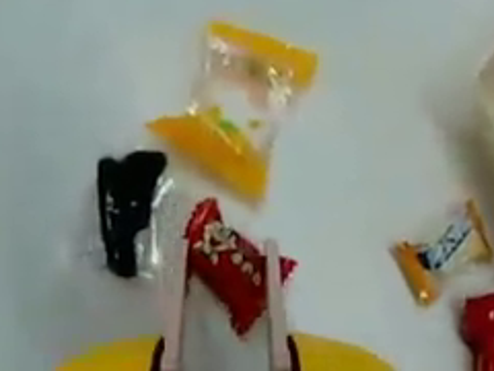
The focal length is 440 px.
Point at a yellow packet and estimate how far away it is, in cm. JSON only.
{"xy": [254, 73], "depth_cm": 18.2}
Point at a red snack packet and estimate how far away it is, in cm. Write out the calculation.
Location: (227, 262)
Edges: (204, 282), (252, 246)
Size in the image = √((252 − 204)² + (282 − 246)²) = 60 px
Real size ≈ 2.1 cm
Distance from the camera = focal length × real size / size in the image = 440 × 2.1 / 60 = 15.4 cm
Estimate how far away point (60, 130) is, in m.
0.193
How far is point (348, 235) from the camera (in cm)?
16.4
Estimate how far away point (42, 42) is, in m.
0.218
